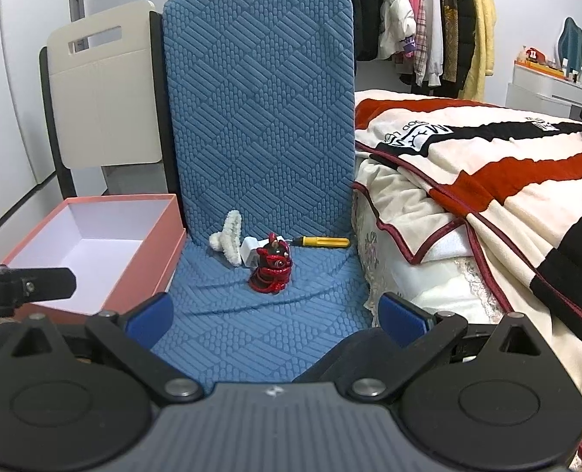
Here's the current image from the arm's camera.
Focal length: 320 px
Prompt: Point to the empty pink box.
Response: (x=98, y=254)

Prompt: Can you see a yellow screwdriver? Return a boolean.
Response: true

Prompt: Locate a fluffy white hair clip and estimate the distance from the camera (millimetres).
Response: (x=228, y=241), 603 millimeters

